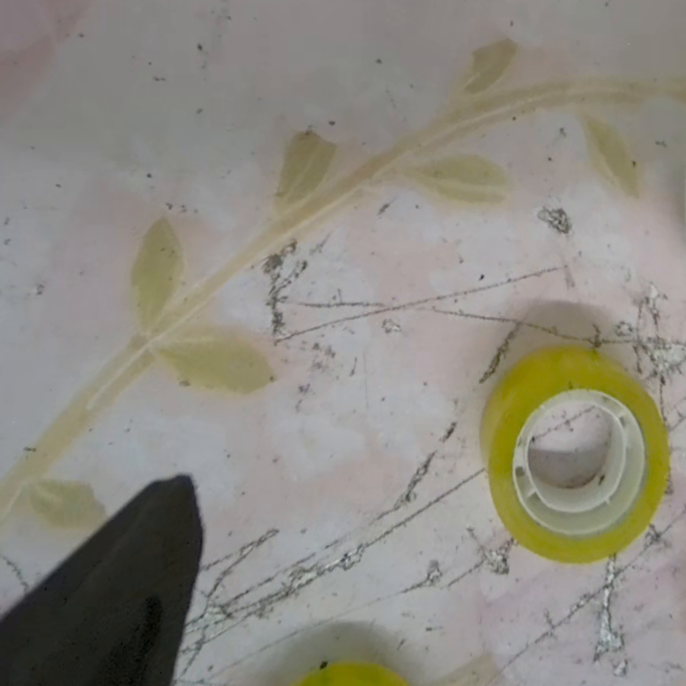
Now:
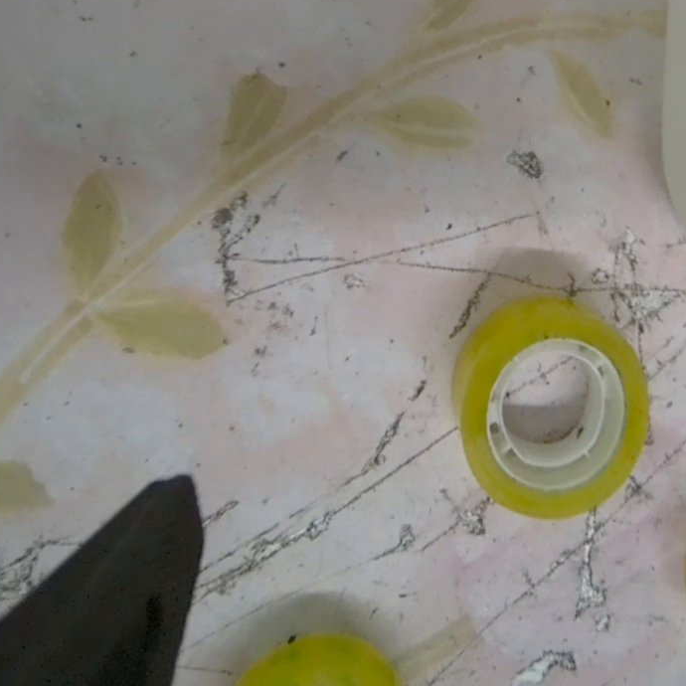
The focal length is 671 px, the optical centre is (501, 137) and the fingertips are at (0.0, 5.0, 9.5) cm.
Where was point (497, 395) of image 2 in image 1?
[523, 439]
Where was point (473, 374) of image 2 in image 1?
[501, 419]
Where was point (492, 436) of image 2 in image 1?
[517, 480]
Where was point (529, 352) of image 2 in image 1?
[554, 400]
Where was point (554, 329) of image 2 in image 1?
[578, 379]
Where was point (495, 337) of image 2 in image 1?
[522, 384]
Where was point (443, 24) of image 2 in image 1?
[481, 87]
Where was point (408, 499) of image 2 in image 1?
[436, 536]
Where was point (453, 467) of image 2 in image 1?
[480, 508]
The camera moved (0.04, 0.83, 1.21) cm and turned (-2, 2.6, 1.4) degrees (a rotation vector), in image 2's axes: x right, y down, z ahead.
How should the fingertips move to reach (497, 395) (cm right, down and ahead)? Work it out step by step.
Match in image 1: (523, 439)
Lens distortion: small, but non-square pixels can throw off triangulation
Depth by eye ≈ 16.4 cm
Right of the camera ≈ -0.1 cm
Down from the camera ≈ 5.9 cm
From the fingertips = (right, down, depth) - fingertips = (-0.1, 5.9, 16.4) - (0.0, 5.0, 9.5) = (-0.1, 0.9, 6.9) cm
Between the fingers? no
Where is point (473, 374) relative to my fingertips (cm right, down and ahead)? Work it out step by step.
Match in image 1: (501, 419)
Lens distortion: small, but non-square pixels can throw off triangulation
Depth by eye ≈ 16.2 cm
Right of the camera ≈ -0.7 cm
Down from the camera ≈ 5.3 cm
From the fingertips = (right, down, depth) - fingertips = (-0.7, 5.3, 16.2) - (0.0, 5.0, 9.5) = (-0.7, 0.3, 6.7) cm
Between the fingers? no
